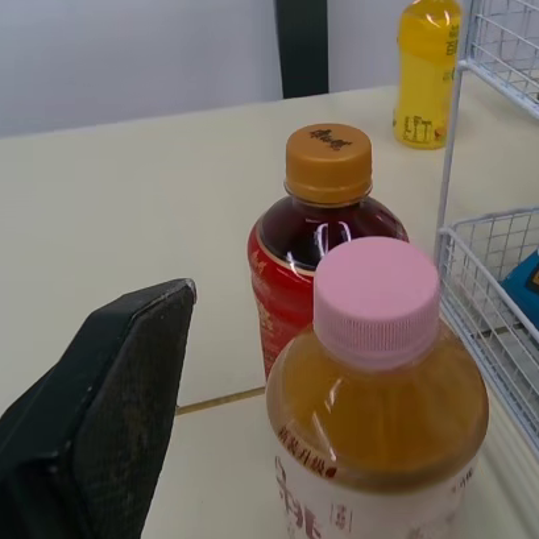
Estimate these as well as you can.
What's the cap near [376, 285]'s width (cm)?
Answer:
2.8 centimeters
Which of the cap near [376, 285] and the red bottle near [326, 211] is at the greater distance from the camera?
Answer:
The red bottle
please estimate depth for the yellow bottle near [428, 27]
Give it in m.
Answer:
0.430 meters
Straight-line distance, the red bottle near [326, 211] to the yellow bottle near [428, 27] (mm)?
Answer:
316 millimeters
